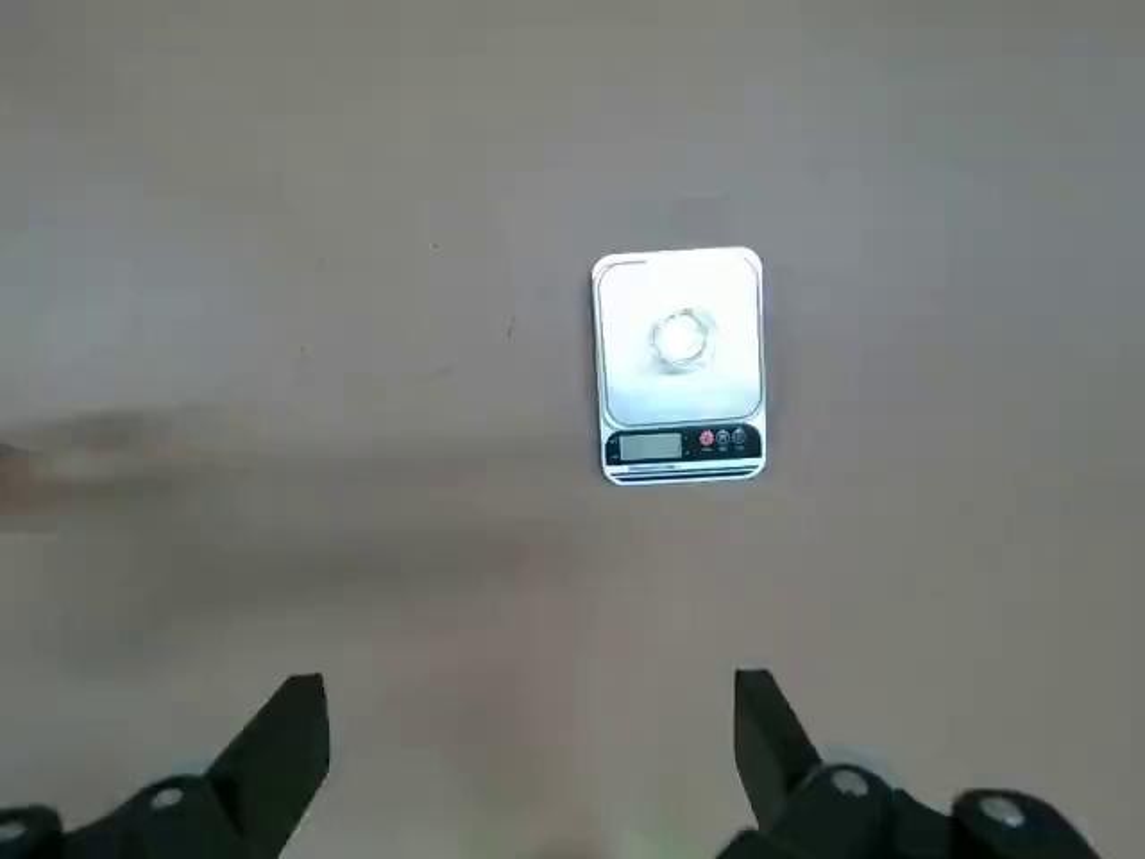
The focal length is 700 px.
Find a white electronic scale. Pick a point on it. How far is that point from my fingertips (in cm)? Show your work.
Where the fingertips would meet: at (536, 675), depth ≈ 15.6 cm
White electronic scale: at (625, 385), depth ≈ 60.4 cm
Ahead = object depth - fingertip depth = 60.4 - 15.6 = 44.8 cm
Right of the fingertips ≈ 5.2 cm
Down from the fingertips ≈ -9.6 cm
Straight-line distance = √(ahead² + right² + down²) = √(44.8² + 5.2² + (-9.6)²) = 46.1 cm
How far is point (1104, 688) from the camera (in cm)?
66.6
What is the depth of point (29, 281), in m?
0.628
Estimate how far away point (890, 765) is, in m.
0.680
